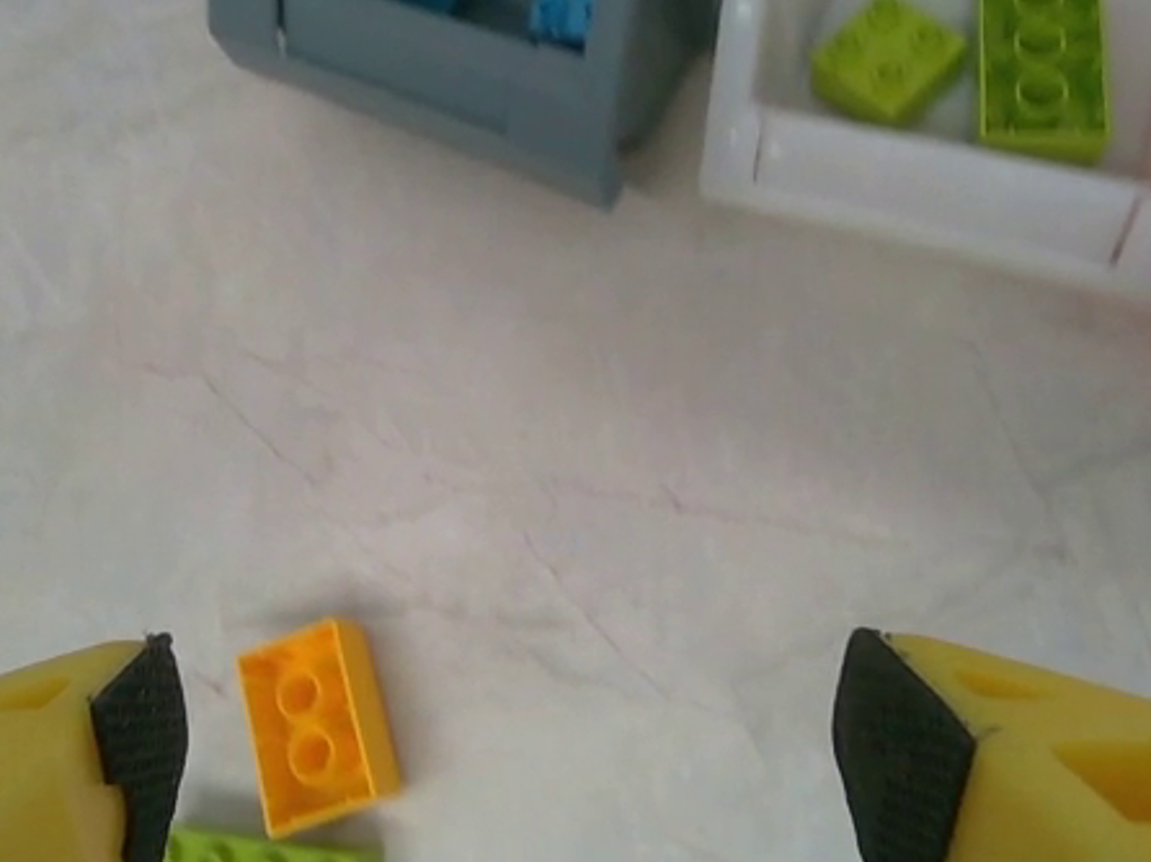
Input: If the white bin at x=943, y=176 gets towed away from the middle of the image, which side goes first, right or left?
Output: Right
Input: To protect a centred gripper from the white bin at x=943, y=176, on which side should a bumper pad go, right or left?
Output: Right
